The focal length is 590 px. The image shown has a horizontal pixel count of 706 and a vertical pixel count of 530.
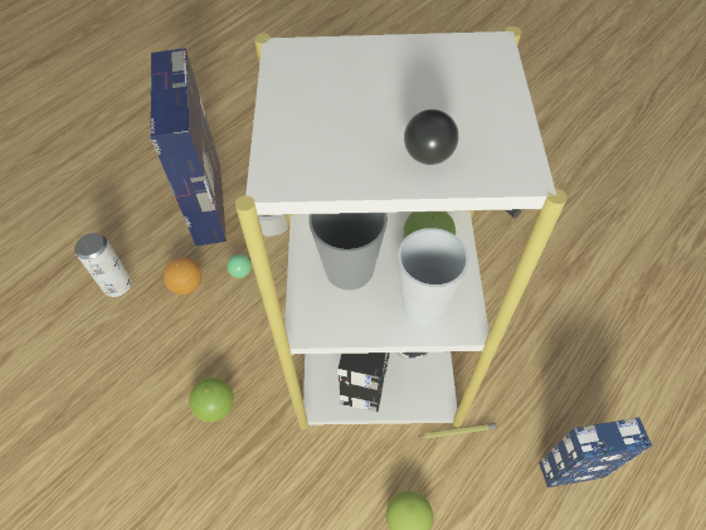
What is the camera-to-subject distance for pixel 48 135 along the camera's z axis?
127.8 cm

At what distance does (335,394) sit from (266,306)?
39.5 cm

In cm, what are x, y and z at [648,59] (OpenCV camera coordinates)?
(69.2, -48.0, 138.3)

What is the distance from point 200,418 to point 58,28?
114.8 cm

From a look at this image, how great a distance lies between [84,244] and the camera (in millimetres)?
956

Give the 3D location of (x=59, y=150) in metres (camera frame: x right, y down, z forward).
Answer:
(-0.633, -0.247, 1.253)

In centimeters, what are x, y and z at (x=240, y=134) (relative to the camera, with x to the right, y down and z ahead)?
(-24.4, -28.5, 127.2)

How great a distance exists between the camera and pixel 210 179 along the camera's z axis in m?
1.033

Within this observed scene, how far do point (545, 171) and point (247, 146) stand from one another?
888 millimetres

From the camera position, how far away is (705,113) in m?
1.286

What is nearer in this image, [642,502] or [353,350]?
[353,350]

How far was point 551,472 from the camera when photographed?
84.8 centimetres

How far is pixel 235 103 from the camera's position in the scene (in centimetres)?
132.3

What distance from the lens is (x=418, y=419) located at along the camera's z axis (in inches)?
36.09

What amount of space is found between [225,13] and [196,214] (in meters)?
0.733

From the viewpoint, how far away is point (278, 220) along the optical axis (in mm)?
1094

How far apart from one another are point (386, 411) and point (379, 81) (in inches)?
22.03

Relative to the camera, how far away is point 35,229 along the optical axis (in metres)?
1.140

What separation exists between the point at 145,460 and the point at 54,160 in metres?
0.697
